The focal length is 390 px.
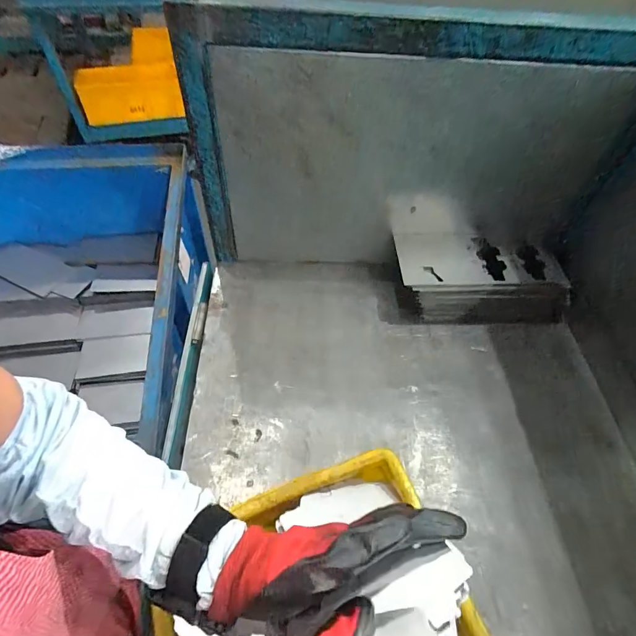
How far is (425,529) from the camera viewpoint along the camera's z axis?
30.1 centimetres

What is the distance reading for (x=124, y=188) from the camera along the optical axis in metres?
1.201

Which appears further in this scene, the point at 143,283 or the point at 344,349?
the point at 143,283

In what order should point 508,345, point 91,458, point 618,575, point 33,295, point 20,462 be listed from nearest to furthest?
point 20,462 → point 91,458 → point 618,575 → point 508,345 → point 33,295

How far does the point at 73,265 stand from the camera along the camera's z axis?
1.204m

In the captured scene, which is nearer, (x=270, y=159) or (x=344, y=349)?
(x=270, y=159)

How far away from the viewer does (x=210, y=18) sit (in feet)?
1.448

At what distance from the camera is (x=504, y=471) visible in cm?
55.7

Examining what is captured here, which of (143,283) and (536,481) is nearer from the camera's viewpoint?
(536,481)

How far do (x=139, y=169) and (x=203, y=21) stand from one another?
82.2cm

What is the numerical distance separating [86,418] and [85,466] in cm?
4.1

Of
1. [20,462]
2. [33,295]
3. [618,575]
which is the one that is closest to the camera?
[20,462]

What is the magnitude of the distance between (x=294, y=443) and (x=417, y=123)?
489mm

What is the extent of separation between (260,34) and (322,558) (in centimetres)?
52.7

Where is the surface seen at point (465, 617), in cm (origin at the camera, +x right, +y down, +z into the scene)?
(12.9, 26.1, 33.8)

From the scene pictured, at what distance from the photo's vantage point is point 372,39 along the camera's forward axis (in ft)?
1.517

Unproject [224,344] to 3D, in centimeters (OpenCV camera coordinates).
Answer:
(-15.4, 4.3, 64.0)

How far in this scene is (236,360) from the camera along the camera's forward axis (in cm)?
62.5

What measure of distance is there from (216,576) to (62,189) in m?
1.330

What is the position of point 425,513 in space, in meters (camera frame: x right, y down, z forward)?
(0.084, 0.154, 0.305)

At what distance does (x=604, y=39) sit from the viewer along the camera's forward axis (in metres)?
0.463

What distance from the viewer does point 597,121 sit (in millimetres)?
568

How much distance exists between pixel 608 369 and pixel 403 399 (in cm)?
35.0
